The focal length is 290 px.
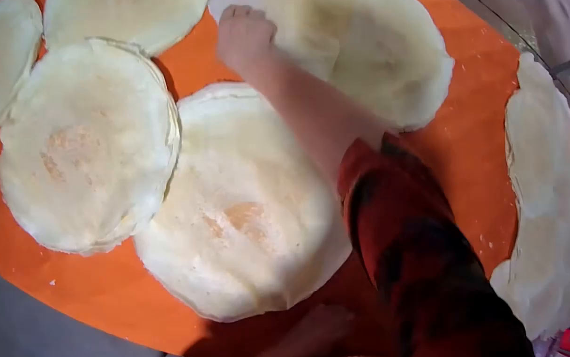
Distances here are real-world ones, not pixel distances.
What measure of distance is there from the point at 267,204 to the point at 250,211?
3.1cm

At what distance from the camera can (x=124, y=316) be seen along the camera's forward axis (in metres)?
0.404

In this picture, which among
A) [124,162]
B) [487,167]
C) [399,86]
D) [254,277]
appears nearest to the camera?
[124,162]

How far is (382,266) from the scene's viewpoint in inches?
8.06

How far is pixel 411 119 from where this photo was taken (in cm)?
52.5

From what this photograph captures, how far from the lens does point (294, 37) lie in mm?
473

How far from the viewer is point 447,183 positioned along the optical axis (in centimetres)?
59.0

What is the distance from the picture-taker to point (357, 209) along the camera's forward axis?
0.771 feet

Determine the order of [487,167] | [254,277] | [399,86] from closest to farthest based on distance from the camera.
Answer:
[254,277] → [399,86] → [487,167]

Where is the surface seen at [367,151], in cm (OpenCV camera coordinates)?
(6.9, -2.2, 23.3)

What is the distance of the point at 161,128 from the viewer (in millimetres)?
410

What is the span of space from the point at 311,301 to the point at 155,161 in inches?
13.88

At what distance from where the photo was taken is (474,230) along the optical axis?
60.5cm

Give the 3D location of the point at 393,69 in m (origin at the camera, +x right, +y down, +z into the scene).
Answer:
(0.229, -0.221, 0.536)

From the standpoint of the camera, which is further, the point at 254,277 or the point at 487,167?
the point at 487,167

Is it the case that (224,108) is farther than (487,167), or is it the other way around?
(487,167)

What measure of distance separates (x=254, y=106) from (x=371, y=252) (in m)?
0.330

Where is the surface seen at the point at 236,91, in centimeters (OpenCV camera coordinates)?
(-7.9, -14.4, 46.0)

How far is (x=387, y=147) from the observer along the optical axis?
0.753ft

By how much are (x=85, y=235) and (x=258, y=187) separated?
304mm

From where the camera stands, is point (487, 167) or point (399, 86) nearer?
point (399, 86)

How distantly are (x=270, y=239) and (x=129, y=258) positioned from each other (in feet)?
0.762

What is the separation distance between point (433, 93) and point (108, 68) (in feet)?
2.114
